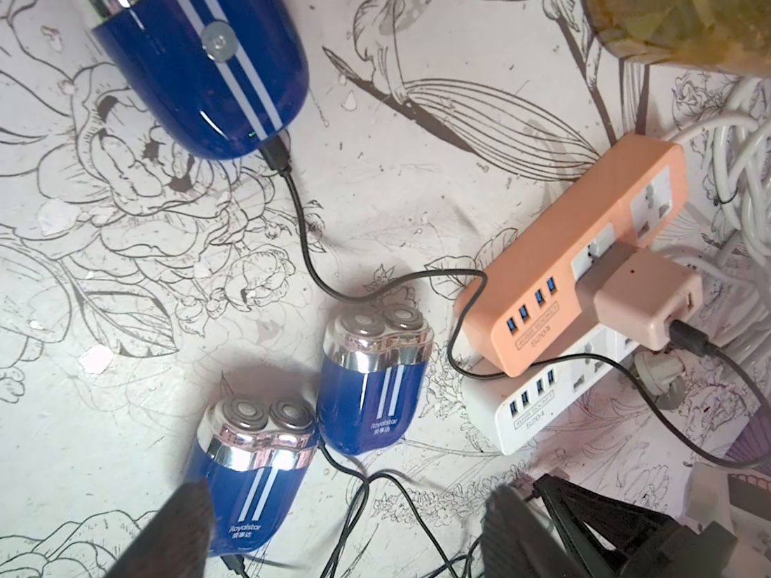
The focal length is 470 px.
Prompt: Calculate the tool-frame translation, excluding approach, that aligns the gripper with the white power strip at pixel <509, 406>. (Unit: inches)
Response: To line the gripper up with the white power strip at pixel <509, 406> in its own frame, it should move 3.8 inches to the right and 4.7 inches down.

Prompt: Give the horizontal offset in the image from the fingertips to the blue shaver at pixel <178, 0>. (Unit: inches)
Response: The sideways correction needed to align the end effector with the blue shaver at pixel <178, 0> is 1.9 inches to the left.

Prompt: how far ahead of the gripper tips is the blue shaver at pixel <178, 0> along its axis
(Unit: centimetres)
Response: Moving straight along its axis, the tool tip reaches the level of the blue shaver at pixel <178, 0> after 8.7 centimetres.

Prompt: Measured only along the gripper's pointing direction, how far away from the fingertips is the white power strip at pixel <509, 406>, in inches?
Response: The approach depth from the fingertips to the white power strip at pixel <509, 406> is about 5.8 inches.

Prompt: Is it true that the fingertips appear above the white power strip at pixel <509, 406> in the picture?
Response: No.

